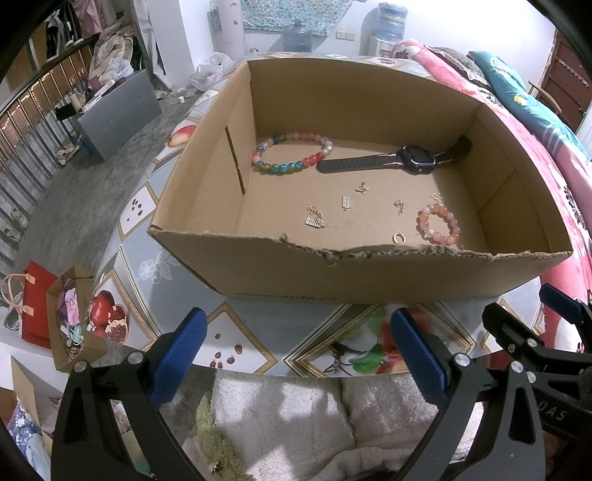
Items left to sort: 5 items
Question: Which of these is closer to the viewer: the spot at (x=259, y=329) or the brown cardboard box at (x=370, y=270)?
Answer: The brown cardboard box

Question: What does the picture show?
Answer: It shows a cardboard box of jewellery and a watch on a patterned surface, with dark and blue gripper fingers in front of it.

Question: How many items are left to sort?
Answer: There are 5 items left to sort.

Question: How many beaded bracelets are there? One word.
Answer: Two

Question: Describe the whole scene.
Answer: An open cardboard box holding a dark watch, beaded bracelets, a ring and small charms sits on a surface with a patterned cover. Dark gripper fingers with blue pads reach in from the bottom and right edges. Around it are bedding, a metal railing, large water bottles and smaller boxes on a grey floor.

